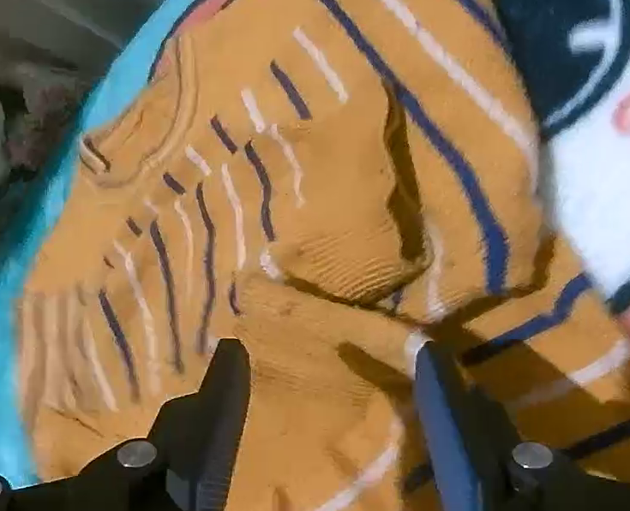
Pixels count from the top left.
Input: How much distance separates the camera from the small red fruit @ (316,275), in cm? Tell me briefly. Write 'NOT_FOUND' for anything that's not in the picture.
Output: NOT_FOUND
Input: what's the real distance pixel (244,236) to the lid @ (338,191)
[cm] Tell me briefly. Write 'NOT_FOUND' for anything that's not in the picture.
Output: NOT_FOUND
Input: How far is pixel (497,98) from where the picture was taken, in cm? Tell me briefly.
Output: Estimated at 14.9 centimetres.
